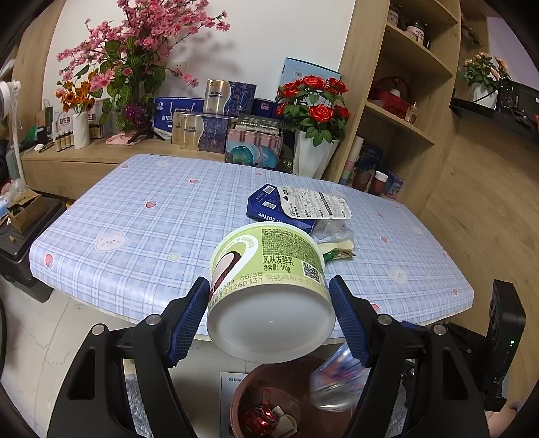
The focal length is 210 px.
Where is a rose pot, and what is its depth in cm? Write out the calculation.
Pixel: (311, 160)
Endpoints: (294, 151), (329, 160)
Apparent size = sqrt((329 - 294)**2 + (160 - 151)**2) = 36 px
Physical size ~ 14.0 cm
Depth = focal length * physical size / apparent size = 210 * 14.0 / 36 = 81.7 cm
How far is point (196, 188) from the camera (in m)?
0.519
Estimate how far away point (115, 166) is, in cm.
67.1
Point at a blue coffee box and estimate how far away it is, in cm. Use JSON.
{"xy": [264, 202], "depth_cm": 45.5}
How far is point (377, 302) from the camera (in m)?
0.334
